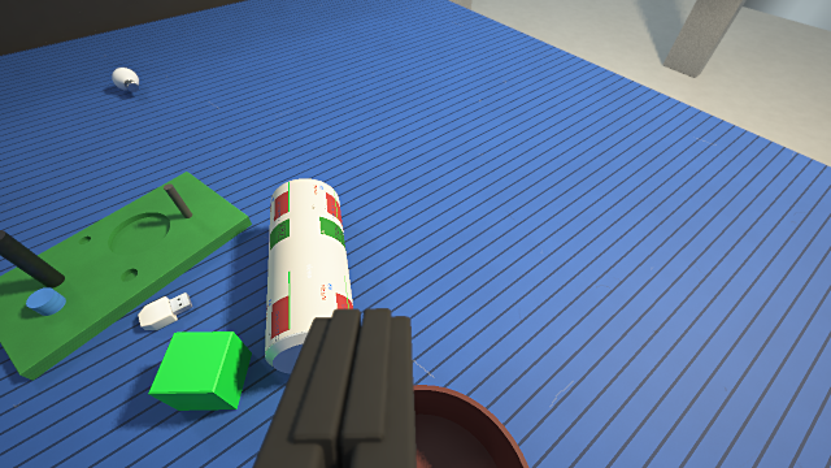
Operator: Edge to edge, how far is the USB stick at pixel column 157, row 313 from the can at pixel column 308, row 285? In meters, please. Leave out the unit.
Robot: 0.063
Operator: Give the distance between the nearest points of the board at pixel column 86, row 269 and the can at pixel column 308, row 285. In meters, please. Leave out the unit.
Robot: 0.030
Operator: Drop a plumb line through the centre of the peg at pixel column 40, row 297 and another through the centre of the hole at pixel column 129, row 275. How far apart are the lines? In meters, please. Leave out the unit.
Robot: 0.048
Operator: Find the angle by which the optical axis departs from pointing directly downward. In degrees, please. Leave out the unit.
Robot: 40
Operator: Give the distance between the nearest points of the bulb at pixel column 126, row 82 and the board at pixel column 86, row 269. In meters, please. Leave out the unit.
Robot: 0.190
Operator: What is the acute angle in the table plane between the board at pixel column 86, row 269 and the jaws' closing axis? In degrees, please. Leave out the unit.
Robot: 51
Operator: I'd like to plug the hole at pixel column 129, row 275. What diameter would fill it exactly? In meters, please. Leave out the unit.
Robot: 0.011
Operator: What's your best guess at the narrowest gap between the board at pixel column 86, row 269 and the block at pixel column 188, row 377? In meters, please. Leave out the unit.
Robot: 0.068
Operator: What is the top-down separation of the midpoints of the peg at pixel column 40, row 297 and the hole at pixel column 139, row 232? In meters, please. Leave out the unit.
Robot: 0.072
